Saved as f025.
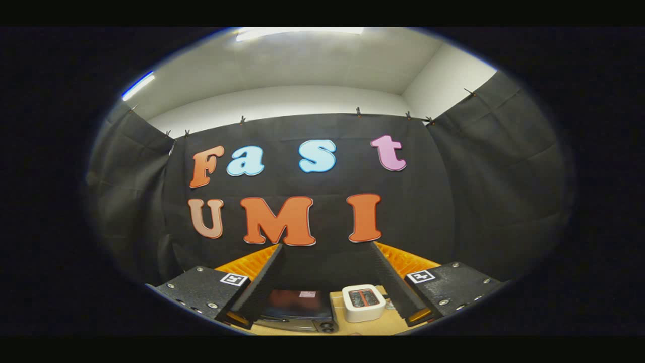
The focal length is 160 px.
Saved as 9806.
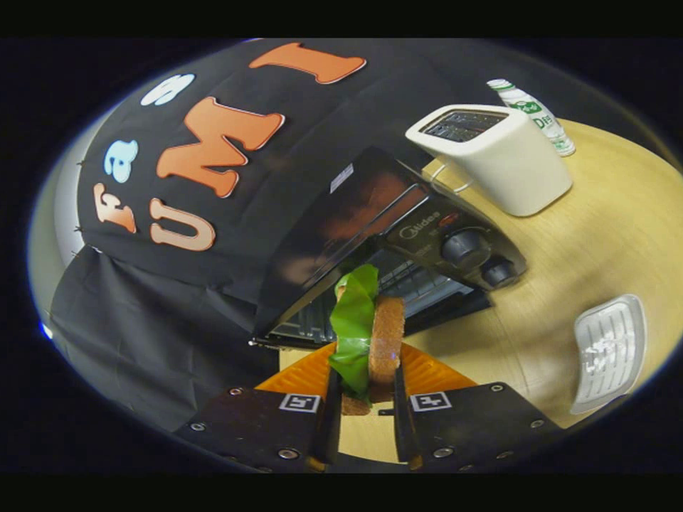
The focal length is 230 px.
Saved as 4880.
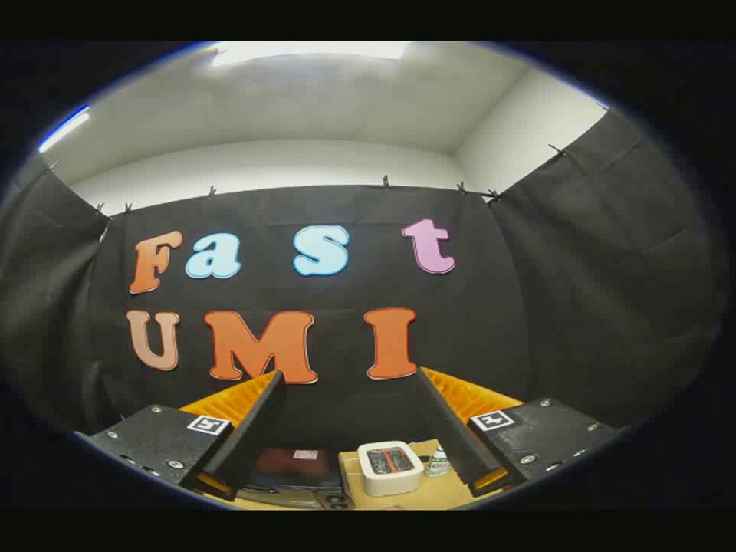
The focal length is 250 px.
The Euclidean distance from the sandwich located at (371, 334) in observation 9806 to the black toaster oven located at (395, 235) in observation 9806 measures 68 mm.
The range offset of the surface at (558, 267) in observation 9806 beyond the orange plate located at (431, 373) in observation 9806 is 80 mm.
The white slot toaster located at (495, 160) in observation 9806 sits 174 mm from the camera.
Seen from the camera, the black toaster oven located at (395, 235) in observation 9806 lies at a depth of 137 mm.
